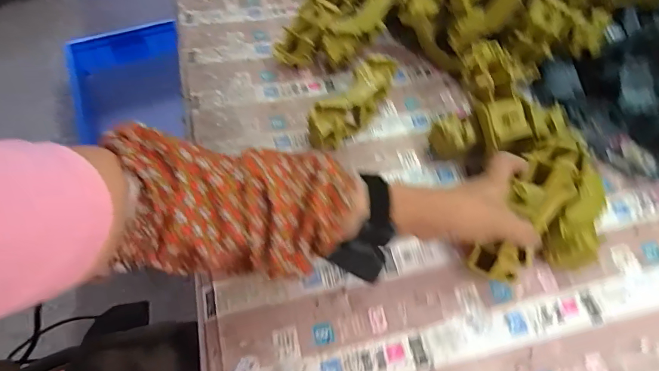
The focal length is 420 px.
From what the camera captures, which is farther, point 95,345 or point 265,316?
point 95,345

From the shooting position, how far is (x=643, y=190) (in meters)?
0.507

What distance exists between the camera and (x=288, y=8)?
738 millimetres

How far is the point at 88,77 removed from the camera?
1.772m

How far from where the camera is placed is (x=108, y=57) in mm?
1733

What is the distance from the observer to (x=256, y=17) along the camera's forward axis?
72.1 centimetres

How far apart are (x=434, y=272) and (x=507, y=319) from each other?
8.4 cm

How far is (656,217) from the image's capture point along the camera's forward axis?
48.6 cm

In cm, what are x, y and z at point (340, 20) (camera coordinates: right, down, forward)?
(1.6, -23.8, 60.9)

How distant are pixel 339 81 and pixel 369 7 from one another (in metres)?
0.111

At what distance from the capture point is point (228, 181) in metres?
0.327

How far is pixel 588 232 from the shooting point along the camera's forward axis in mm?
407

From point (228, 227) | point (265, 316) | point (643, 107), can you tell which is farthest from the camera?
point (643, 107)

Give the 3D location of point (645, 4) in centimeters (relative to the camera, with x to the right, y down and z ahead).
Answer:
(41.9, -23.9, 54.1)

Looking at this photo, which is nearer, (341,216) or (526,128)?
(341,216)

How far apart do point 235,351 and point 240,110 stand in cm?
33.1

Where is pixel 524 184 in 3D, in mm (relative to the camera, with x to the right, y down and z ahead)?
(200, -1, 422)

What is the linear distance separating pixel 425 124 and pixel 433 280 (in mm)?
237

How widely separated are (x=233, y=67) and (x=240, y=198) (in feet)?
1.219

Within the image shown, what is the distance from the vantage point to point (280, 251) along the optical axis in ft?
1.097

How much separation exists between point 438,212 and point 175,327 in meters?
0.326

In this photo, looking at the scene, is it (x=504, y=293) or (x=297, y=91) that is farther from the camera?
(x=297, y=91)

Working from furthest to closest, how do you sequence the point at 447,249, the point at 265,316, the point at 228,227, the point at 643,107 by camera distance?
1. the point at 643,107
2. the point at 447,249
3. the point at 265,316
4. the point at 228,227
